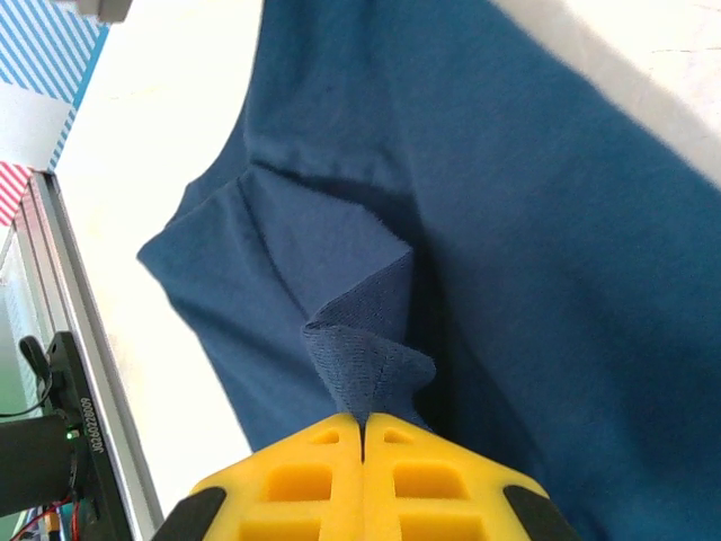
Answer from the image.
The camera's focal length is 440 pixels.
- From where this photo was taken, how far away is the point at <240, 240>? In inches, please. Answer in a sentence.
- The camera is 8.3 in from the point at <240, 240>.
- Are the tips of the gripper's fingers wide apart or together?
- Together
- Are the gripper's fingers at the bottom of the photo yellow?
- Yes, the gripper's fingers are yellow.
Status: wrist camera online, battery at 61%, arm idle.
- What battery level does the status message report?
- 61%
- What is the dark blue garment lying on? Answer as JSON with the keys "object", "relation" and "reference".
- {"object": "dark blue garment", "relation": "on", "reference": "white surface"}
- Can you tell how much farther the camera is from the point at <130, 406> than from the t-shirt @ <366, 361>? In inches, please. Tell me briefly.
- Roughly 7.9 in.
